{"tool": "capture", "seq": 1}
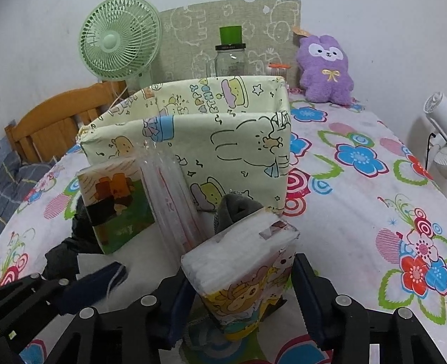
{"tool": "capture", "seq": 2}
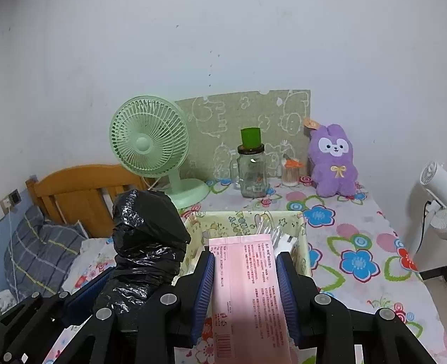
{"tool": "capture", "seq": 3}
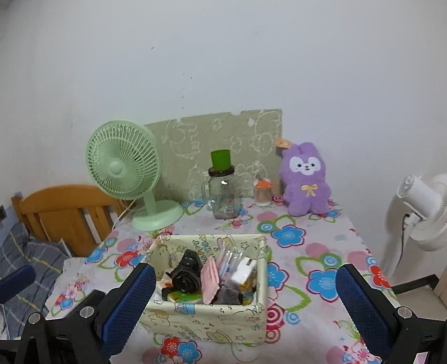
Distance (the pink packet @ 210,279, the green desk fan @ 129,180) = 13.3 inches
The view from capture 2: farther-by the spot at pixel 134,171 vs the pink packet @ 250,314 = 18.2 inches
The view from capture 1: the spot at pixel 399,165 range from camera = 9.4 inches
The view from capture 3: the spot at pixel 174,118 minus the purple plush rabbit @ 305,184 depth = 4.5 inches
